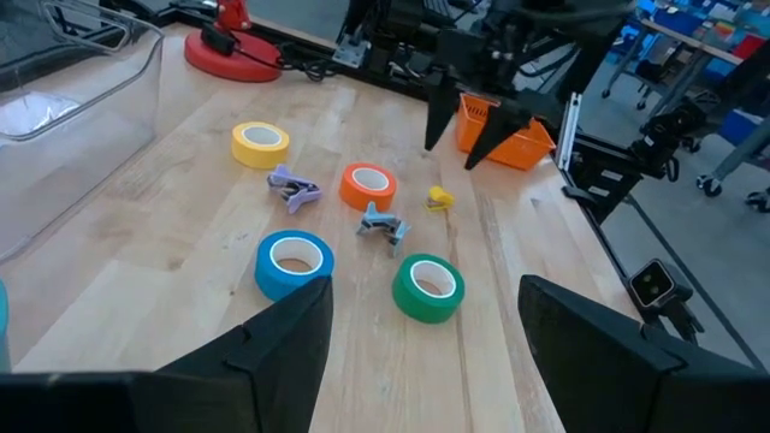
After swapping the green tape roll near (428, 284) with the blue tape roll near (290, 244), is the blue tape roll near (290, 244) on the right or left side of the green tape roll near (428, 284), as seen by the camera? -> right
If this photo were flipped horizontally, left to right, would the blue tape roll near (290, 244) be on the right or left side of the green tape roll near (428, 284)? -> right
